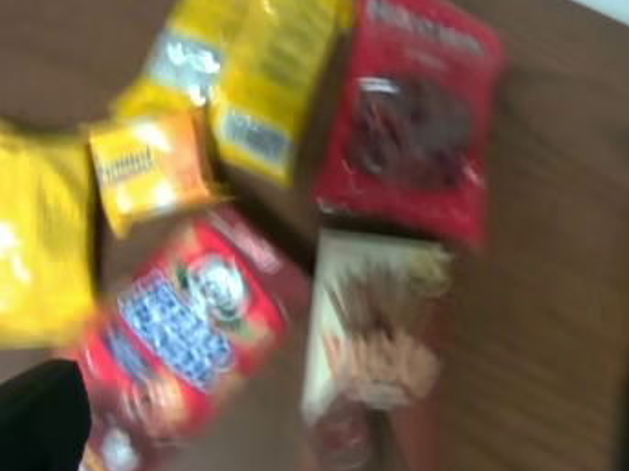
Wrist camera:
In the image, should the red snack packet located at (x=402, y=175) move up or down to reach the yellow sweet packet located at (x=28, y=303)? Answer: Down.
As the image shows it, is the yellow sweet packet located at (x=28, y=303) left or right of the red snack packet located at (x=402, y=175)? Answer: Left.
